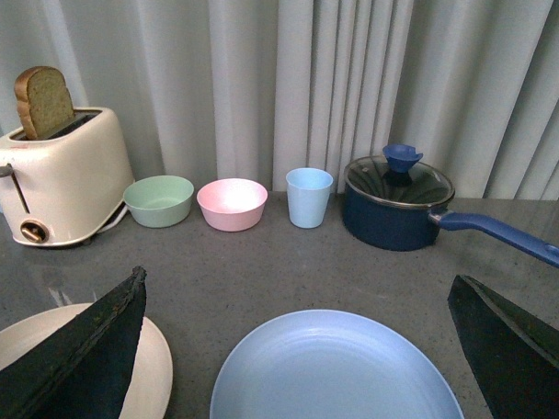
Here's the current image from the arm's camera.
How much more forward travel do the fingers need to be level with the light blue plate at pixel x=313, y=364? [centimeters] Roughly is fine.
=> 17cm
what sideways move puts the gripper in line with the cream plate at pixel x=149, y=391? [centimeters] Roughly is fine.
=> Left: 12cm
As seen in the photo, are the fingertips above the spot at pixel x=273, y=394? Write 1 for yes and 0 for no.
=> 1
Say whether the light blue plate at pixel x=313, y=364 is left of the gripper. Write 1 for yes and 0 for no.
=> 0
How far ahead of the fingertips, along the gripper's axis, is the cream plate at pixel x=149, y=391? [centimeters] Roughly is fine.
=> 13cm
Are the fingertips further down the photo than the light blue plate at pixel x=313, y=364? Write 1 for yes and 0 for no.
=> 0
